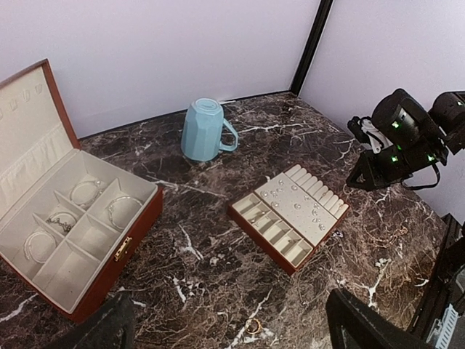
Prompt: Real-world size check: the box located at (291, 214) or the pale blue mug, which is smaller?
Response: The pale blue mug

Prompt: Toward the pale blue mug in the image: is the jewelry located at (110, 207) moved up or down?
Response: Up

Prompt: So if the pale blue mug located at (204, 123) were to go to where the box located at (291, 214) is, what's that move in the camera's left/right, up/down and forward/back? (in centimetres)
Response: Right 15.6 centimeters / down 16.4 centimeters / back 2.5 centimeters

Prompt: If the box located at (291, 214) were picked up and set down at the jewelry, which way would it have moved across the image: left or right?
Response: Left

